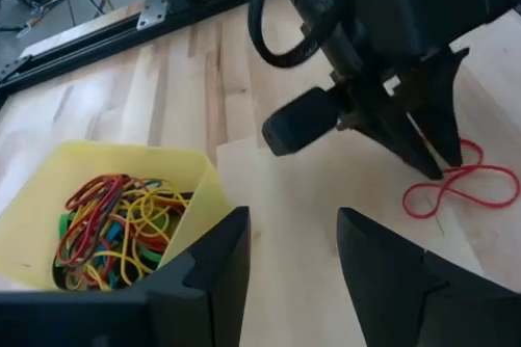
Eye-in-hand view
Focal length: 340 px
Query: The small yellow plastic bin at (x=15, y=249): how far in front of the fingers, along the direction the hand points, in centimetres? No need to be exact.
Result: 15 cm.
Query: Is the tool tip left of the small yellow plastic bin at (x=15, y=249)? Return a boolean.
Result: False
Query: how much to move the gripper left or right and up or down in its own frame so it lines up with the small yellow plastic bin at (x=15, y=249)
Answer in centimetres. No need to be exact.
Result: Left: 23 cm and down: 12 cm.
